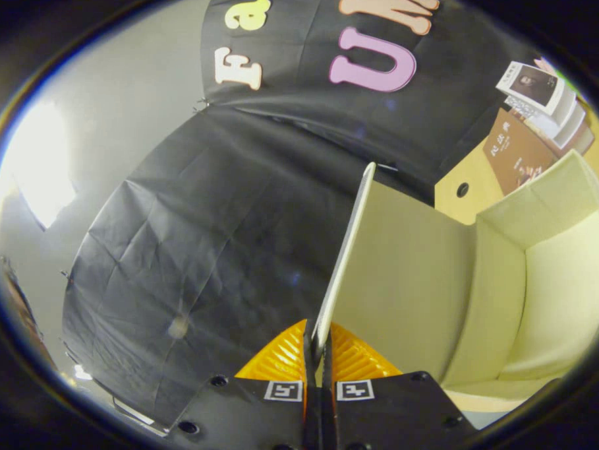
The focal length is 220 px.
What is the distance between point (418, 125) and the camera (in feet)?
2.222

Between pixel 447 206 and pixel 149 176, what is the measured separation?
127.8 cm

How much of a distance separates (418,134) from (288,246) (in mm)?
718

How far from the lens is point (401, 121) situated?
0.706m

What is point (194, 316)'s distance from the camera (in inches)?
23.55

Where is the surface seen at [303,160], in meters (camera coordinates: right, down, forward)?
(0.012, -0.318, 0.887)

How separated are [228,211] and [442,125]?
35.64 inches

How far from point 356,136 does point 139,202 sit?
1053mm

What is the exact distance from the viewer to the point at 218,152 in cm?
91.1

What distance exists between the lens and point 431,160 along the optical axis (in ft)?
2.519

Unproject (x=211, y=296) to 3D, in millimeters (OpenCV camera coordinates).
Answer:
(-293, 263, 635)

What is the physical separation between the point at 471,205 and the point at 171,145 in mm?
1347

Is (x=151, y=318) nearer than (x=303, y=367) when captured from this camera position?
No

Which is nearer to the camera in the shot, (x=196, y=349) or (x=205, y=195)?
(x=196, y=349)

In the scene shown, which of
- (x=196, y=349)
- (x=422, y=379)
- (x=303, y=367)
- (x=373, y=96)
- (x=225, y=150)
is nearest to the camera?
(x=422, y=379)

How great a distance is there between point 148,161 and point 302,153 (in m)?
0.831

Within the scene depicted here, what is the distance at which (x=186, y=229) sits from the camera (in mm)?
739

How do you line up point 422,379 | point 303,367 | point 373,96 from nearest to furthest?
point 422,379 → point 303,367 → point 373,96

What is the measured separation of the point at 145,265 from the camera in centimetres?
67.1

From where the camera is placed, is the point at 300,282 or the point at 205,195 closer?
the point at 300,282

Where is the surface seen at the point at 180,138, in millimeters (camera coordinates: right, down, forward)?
(-664, -546, 971)

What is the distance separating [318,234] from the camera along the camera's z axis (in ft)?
2.430

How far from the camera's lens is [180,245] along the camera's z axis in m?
0.711
